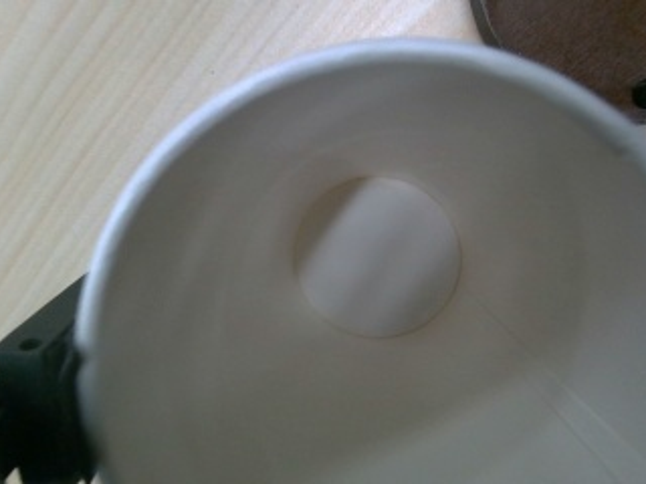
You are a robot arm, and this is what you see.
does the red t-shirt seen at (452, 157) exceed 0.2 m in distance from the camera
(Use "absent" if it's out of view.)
absent

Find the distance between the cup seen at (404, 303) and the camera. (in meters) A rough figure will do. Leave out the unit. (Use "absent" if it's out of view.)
0.16

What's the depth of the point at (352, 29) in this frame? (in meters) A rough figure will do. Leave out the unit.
0.15

